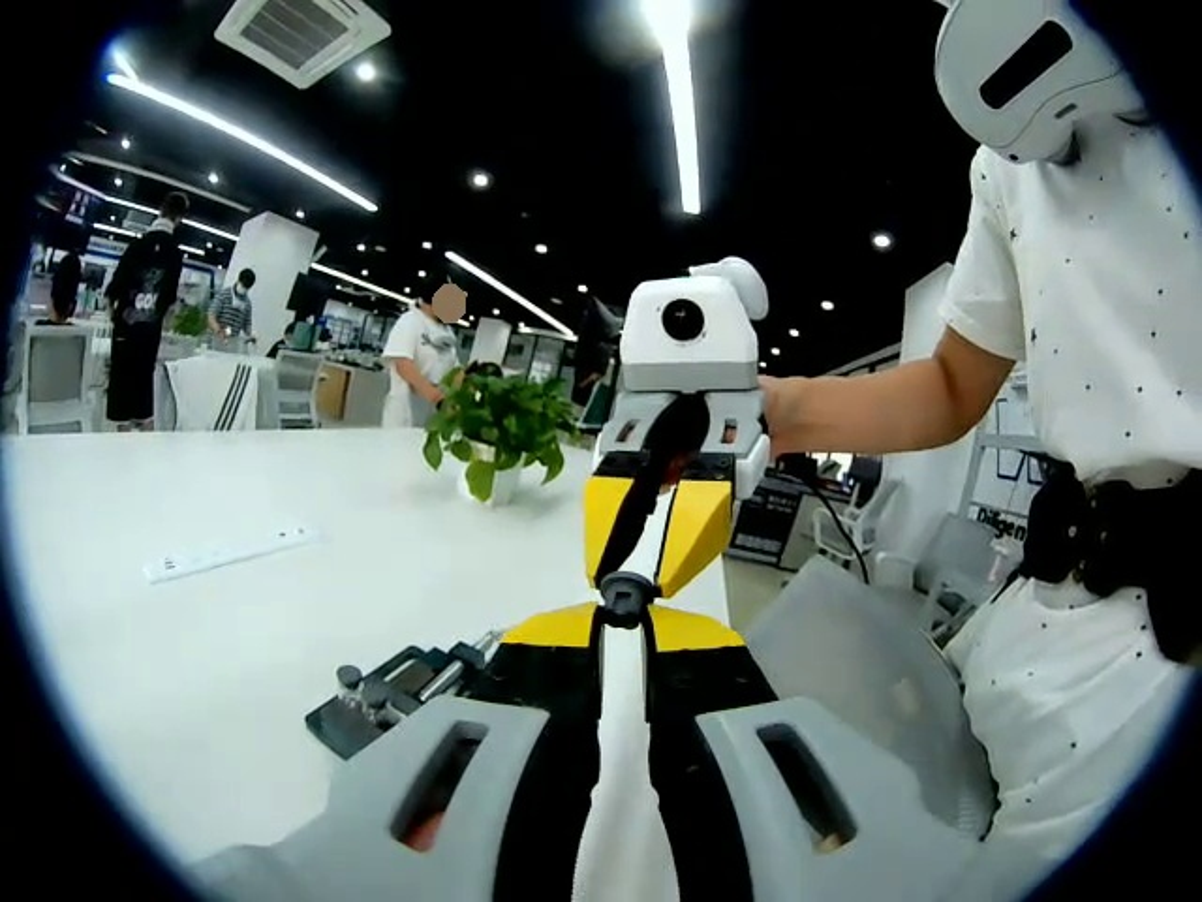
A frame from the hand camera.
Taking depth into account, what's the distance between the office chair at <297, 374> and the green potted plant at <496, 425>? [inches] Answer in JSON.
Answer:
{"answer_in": 108.0}
